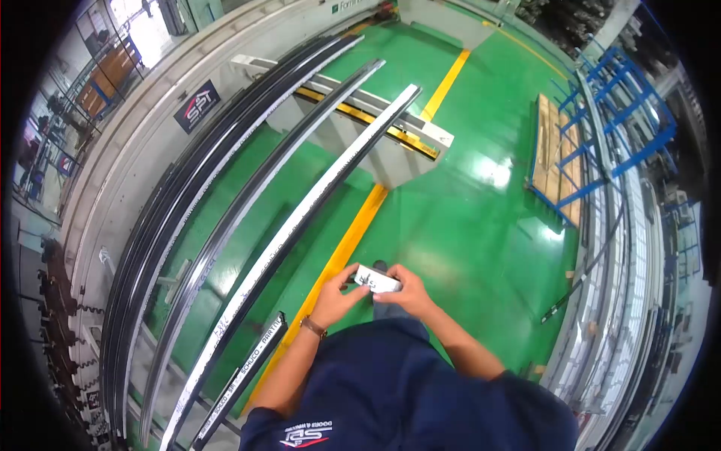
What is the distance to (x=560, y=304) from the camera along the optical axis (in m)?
1.627

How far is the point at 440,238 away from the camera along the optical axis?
1.450 meters

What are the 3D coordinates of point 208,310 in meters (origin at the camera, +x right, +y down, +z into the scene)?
(-1.257, 0.661, 1.439)

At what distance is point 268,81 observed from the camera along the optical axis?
0.932 metres

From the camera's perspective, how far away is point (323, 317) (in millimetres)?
438

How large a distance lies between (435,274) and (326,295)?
112.8cm

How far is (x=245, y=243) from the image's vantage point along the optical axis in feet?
5.619

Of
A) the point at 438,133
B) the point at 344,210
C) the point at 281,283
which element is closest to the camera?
the point at 438,133

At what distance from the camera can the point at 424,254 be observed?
4.889ft

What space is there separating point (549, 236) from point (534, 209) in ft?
1.068

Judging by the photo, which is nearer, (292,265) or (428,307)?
(428,307)

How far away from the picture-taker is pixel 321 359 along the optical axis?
0.393m

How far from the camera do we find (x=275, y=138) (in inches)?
65.99

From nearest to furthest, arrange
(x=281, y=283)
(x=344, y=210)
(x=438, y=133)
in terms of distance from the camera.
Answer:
1. (x=438, y=133)
2. (x=281, y=283)
3. (x=344, y=210)

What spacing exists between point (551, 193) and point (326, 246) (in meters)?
2.252

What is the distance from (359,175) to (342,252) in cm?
57.6

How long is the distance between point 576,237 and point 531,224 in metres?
0.734

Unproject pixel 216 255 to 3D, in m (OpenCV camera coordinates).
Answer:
(-0.581, 0.107, 0.753)

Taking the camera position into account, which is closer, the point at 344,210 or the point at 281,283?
the point at 281,283

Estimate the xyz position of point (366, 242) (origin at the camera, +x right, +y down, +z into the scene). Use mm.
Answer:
(2, 102, 1618)

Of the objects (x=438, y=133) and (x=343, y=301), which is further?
(x=438, y=133)

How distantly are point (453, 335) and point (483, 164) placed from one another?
2021mm

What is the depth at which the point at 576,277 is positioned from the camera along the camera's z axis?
1645 millimetres
